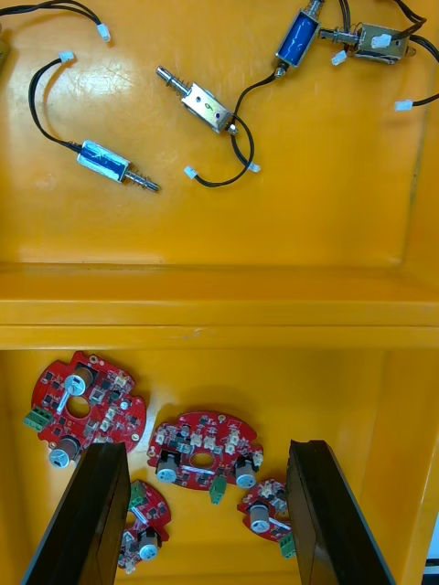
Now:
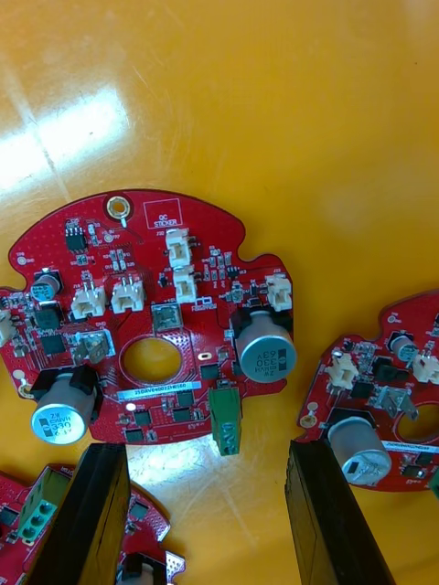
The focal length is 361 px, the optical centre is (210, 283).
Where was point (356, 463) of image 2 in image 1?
[257, 523]
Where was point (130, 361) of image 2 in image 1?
[193, 456]
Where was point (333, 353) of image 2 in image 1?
[266, 481]
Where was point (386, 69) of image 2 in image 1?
[323, 399]
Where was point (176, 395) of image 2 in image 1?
[203, 473]
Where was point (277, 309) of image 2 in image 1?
[255, 465]
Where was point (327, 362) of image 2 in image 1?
[262, 484]
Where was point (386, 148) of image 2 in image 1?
[313, 421]
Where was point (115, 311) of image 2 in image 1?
[204, 447]
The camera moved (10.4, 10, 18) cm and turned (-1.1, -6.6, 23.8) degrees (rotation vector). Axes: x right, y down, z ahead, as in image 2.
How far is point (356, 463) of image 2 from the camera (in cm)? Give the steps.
Same point in image 1: (257, 523)
Lens distortion: small
With the camera's turn undone = (257, 523) rotated by (1.1, 6.6, -23.8) degrees = (393, 473)
Disparity in x = 393 - 356 = 37 px
Pixels from centre = 393 - 210 = 183 px
Depth = (focal length * move right - pixels from centre * move ahead) / disparity = (361 * 10.4 - 183 * 18) / 37 = (3754.4 - 3294) / 37 = 460.4 / 37 = 12.4 cm
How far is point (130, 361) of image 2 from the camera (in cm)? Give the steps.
Same point in image 1: (193, 456)
Lens distortion: small
With the camera's turn undone = (193, 456) rotated by (1.1, 6.6, -23.8) degrees = (304, 433)
Disparity in x = 304 - 130 = 174 px
Pixels from centre = 304 - 210 = 94 px
Depth = (focal length * move right - pixels from centre * move ahead) / disparity = (361 * 10.4 - 94 * 18) / 174 = (3754.4 - 1692) / 174 = 2062.4 / 174 = 11.9 cm
